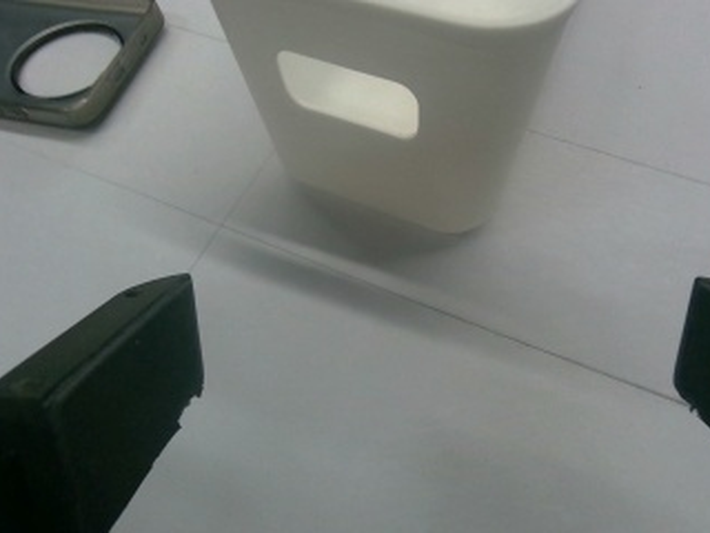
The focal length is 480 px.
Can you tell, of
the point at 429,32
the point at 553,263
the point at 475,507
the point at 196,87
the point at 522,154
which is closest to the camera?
the point at 429,32

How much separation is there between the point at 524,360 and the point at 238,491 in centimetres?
10.0

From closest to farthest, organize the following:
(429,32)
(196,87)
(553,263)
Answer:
(429,32), (553,263), (196,87)

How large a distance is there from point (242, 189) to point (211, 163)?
0.068 ft

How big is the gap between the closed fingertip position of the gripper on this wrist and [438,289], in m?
0.063

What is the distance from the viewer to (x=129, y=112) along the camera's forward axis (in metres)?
0.226

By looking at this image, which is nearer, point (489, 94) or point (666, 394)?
point (489, 94)

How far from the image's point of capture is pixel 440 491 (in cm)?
14.3

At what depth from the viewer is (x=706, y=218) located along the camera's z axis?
0.177m

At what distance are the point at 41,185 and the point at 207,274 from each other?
0.289 ft

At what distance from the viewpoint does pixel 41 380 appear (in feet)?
0.193

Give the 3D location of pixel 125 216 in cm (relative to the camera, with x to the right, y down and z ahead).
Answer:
(-9.1, -2.0, 20.0)

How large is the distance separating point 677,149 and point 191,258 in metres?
0.204

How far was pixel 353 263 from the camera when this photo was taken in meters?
0.181

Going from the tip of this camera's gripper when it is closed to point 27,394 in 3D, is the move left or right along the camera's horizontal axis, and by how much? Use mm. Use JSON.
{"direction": "left", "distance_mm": 54}

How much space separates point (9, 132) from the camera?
226 millimetres

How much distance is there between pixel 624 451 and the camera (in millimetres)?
143

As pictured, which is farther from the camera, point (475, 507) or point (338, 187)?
point (338, 187)

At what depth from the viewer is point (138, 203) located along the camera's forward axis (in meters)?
0.202

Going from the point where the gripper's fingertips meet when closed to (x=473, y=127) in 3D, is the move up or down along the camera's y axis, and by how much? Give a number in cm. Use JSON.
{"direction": "up", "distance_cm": 4.2}

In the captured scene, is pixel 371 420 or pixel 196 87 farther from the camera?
pixel 196 87

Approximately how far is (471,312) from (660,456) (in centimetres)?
7.3

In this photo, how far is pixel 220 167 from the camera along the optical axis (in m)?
0.208

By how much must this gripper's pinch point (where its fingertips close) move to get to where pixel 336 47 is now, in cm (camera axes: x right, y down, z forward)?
(-2.2, -5.9, 0.4)

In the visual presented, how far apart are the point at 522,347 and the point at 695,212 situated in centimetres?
9.3

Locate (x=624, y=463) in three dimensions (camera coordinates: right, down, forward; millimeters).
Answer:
(83, 60, 142)

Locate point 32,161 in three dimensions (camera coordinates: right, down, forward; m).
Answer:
(-0.138, -0.045, 0.217)
